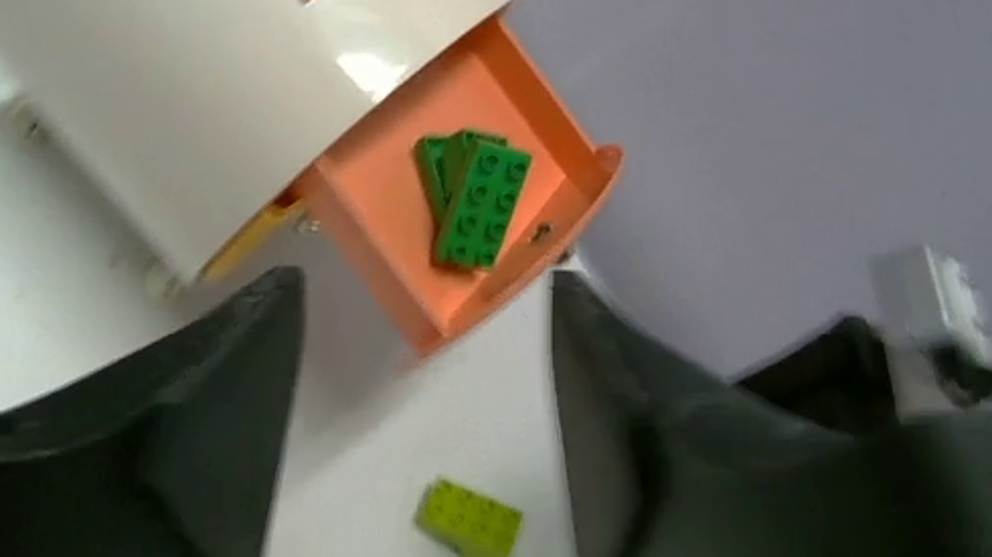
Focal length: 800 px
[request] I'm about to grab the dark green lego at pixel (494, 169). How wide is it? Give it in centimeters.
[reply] Best guess: 3.1 centimeters.
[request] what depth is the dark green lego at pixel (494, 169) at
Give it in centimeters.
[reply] 38.3 centimeters from the camera.
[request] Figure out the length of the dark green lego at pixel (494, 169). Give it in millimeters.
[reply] I'd put the dark green lego at pixel (494, 169) at 62 millimeters.
